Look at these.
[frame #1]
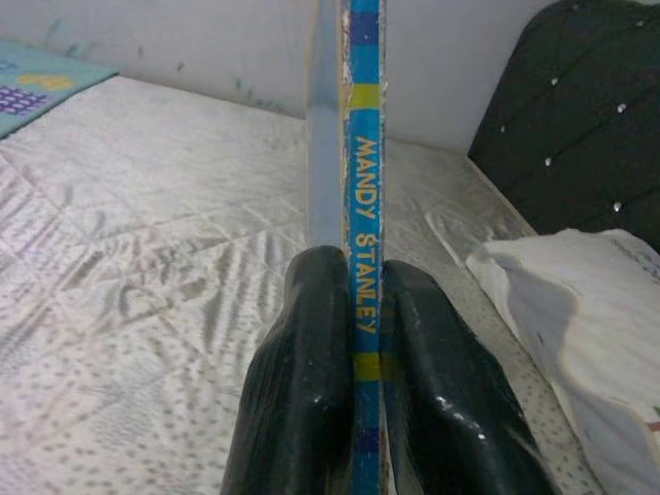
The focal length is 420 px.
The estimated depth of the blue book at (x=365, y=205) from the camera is eight centimetres.
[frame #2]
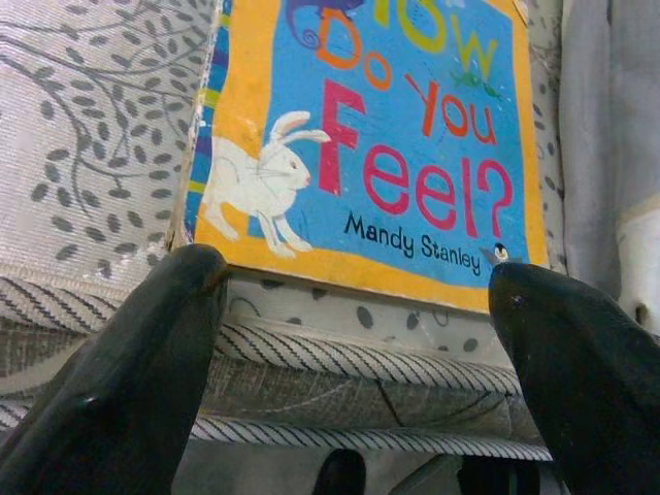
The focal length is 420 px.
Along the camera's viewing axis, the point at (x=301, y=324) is twelve centimetres out.
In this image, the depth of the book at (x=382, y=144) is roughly fourteen centimetres.
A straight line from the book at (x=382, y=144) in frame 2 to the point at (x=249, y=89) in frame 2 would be five centimetres long.
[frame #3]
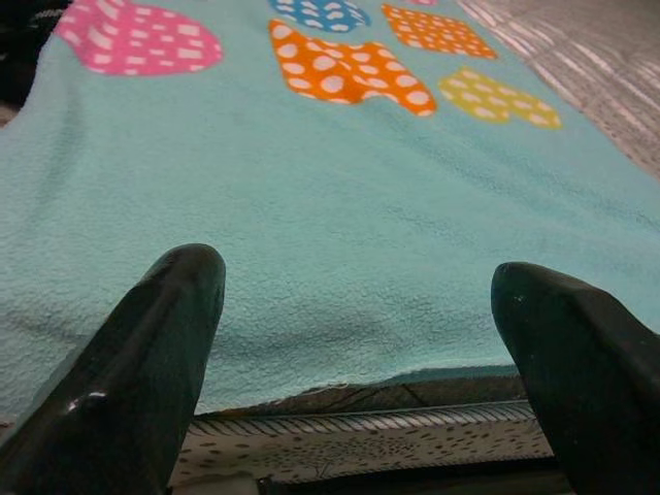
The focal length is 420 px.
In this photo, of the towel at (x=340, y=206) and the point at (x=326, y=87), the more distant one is the point at (x=326, y=87).
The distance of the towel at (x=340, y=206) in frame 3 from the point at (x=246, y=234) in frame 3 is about six centimetres.
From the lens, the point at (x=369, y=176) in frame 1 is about eight centimetres away.
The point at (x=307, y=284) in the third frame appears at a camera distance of nineteen centimetres.
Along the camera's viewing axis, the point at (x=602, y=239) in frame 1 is seventy-eight centimetres out.
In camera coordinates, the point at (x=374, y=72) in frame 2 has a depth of fifteen centimetres.
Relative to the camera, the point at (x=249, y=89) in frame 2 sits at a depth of twelve centimetres.
